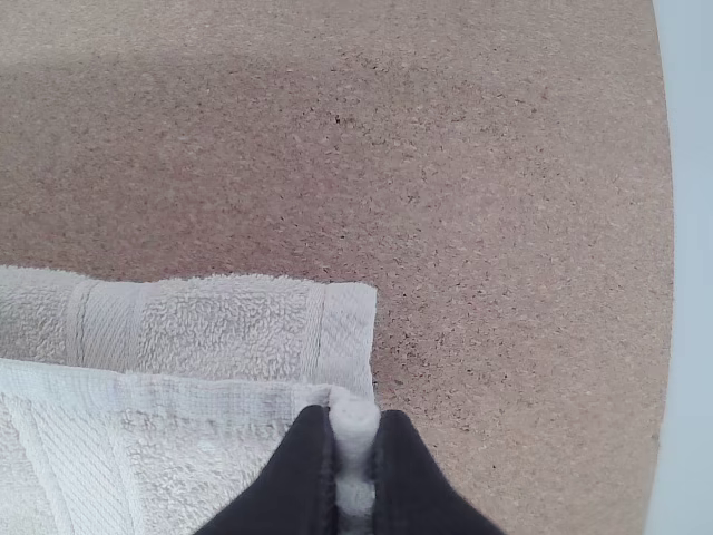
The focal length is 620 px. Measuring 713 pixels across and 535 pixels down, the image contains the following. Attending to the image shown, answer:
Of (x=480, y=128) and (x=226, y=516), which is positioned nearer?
(x=226, y=516)

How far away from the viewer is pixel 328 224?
0.196 m

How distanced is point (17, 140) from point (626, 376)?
0.788 ft

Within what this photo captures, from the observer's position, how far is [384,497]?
0.061 m

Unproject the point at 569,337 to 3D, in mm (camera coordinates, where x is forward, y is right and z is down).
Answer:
(199, 70, 19)

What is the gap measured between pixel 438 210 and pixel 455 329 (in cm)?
3.9

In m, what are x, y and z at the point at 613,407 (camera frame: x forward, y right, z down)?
(0.198, 0.088, 0.045)

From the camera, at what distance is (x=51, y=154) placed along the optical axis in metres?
0.190

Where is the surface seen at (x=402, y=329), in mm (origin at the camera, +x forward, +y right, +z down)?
(194, 12, 15)

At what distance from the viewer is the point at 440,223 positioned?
0.652 feet

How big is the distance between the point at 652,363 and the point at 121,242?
0.191 meters

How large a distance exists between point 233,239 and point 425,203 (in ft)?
0.207

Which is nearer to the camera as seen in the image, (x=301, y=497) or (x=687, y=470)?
(x=301, y=497)

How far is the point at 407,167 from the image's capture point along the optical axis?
0.200m

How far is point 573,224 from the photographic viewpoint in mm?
203

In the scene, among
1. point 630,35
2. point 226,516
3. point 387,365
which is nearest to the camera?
point 226,516

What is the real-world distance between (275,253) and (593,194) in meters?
0.113

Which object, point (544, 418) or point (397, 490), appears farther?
point (544, 418)

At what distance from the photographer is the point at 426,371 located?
19.3 centimetres

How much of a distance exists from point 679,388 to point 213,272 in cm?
17.3

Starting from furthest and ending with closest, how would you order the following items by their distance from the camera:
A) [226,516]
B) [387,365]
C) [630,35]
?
[630,35], [387,365], [226,516]

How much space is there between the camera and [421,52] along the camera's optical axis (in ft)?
0.674

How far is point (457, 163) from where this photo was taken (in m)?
0.202
